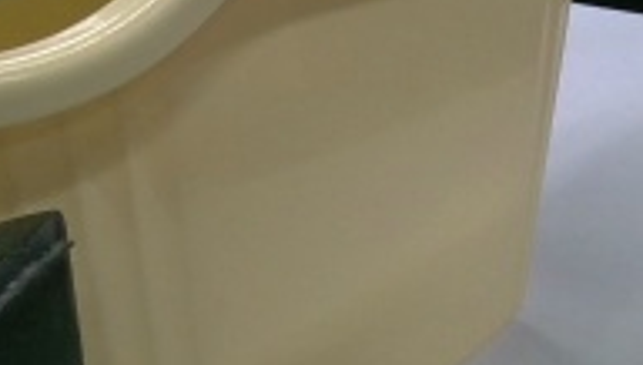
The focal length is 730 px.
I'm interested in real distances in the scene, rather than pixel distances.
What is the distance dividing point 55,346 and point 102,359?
1.90 inches

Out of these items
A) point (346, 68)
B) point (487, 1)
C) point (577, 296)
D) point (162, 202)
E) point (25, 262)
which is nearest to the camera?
point (25, 262)

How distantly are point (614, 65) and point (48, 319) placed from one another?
1.683 ft

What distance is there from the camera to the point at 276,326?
0.534 ft

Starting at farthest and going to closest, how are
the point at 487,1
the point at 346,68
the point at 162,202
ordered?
the point at 487,1
the point at 346,68
the point at 162,202

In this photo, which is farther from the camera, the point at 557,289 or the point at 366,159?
the point at 557,289

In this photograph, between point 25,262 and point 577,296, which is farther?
point 577,296

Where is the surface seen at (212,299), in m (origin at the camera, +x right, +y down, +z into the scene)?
(-0.021, 0.023, 0.145)

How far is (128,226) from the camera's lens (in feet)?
0.406

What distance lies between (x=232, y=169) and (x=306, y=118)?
0.065 ft

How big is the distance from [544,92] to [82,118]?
0.496 ft

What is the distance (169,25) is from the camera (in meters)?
0.104

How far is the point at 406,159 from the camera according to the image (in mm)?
179

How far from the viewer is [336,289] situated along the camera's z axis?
17.6cm

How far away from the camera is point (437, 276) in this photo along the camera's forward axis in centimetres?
21.0

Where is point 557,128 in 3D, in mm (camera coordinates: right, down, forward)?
(139, -32, 423)

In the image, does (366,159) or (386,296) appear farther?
(386,296)

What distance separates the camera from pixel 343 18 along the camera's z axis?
145 mm

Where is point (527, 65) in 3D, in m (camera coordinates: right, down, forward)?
(0.059, -0.034, 0.206)

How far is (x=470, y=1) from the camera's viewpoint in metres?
0.175

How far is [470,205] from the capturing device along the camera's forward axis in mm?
210

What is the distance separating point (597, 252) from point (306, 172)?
7.76 inches
